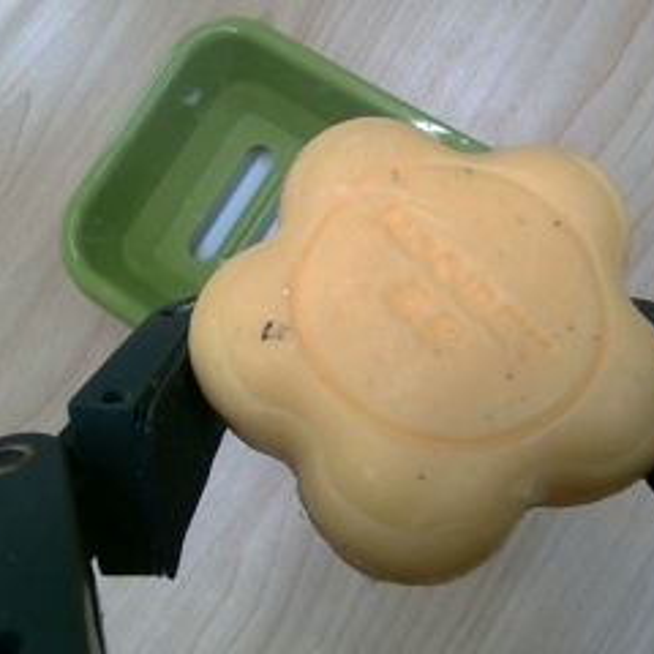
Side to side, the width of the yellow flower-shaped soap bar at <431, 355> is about 5 cm.
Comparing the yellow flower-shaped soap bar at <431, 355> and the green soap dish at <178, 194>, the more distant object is the green soap dish.
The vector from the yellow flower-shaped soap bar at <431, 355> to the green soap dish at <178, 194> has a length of 14 cm.
